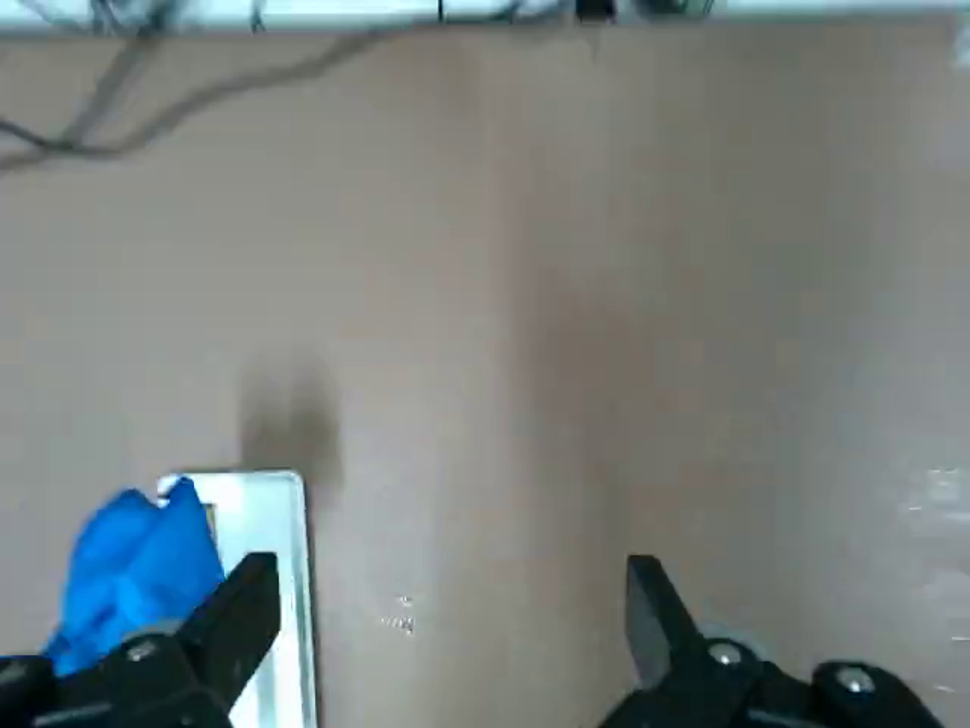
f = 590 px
Q: Looking at the image, how far left or right of the fingertips is the blue rag? Tell me briefly.
A: 163 mm to the left.
Q: How far must the jaws travel forward to reach the level of the blue rag? Tell me briefly.
A: It's 123 mm.
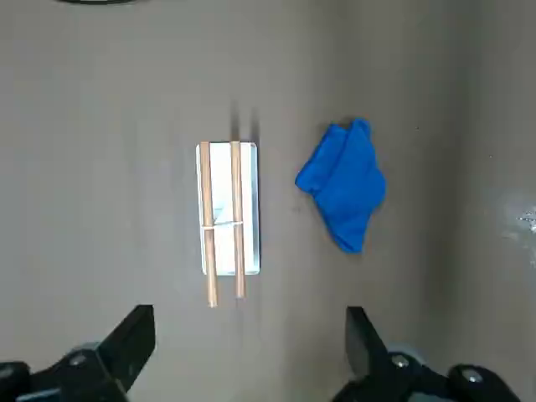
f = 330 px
Q: Looking at the image, how far left or right of the fingertips is the blue rag? Tell me briefly.
A: 127 mm to the right.
Q: How far must the jaws travel forward to reach the level of the blue rag? Tell me briefly.
A: It's 426 mm.
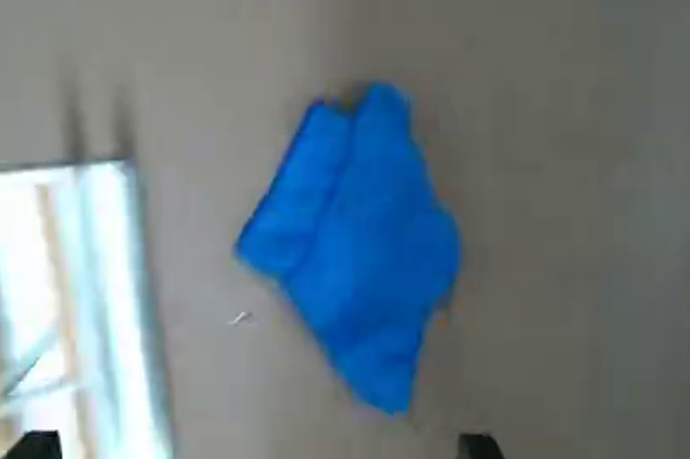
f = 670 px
Q: Looking at the image, how far left or right of the fingertips is the blue rag? Tell me briefly.
A: 38 mm to the right.
Q: How far must the jaws travel forward to reach the level of the blue rag? Tell me briefly.
A: It's 317 mm.
